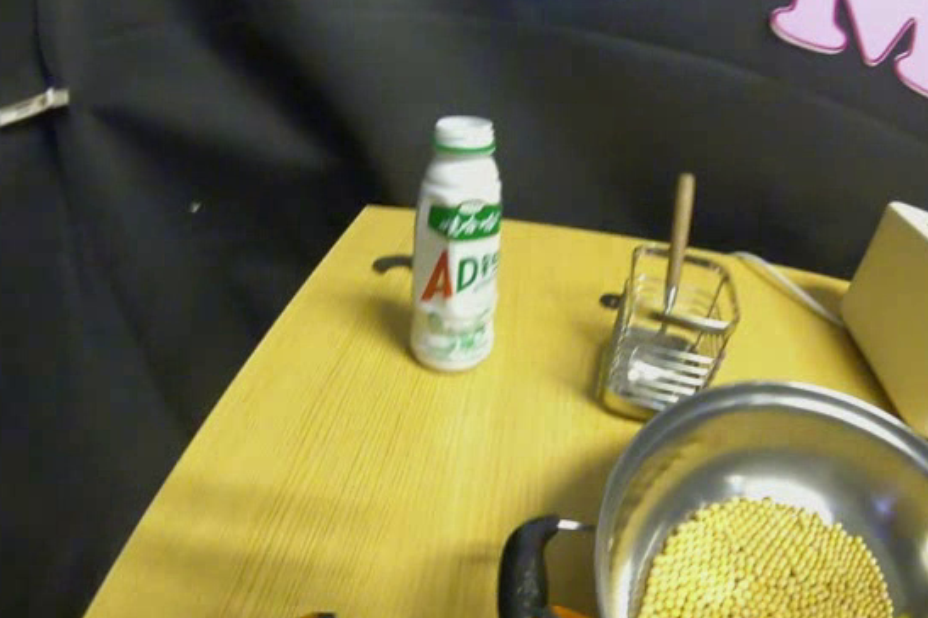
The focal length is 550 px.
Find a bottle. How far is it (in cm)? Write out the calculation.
Location: (457, 243)
Endpoints: (415, 242), (499, 246)
Size in the image = √((499 − 415)² + (246 − 242)²) = 84 px
Actual size ≈ 5.4 cm
Distance = focal length × actual size / size in the image = 550 × 5.4 / 84 = 35.4 cm
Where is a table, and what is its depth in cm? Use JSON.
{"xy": [352, 464], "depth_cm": 33.4}
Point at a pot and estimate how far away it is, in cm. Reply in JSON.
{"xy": [810, 550], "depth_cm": 28.0}
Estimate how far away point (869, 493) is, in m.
0.292
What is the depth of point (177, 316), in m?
0.705
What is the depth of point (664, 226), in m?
0.698
